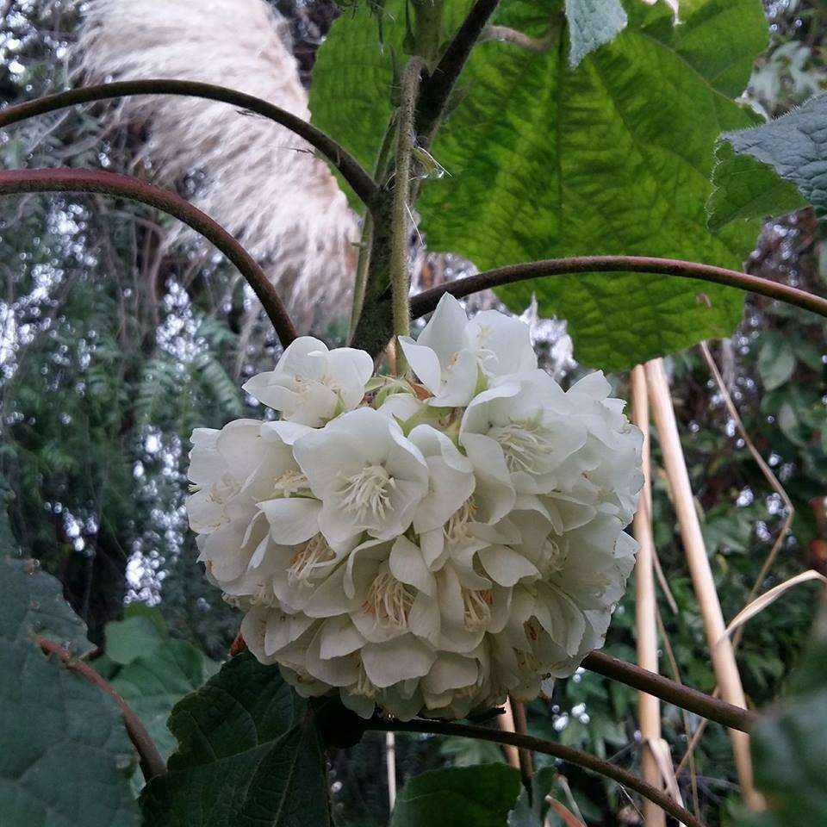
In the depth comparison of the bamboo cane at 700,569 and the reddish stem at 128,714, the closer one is the reddish stem.
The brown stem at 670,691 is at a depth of 37.0 cm.
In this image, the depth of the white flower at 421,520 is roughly 32.2 cm.
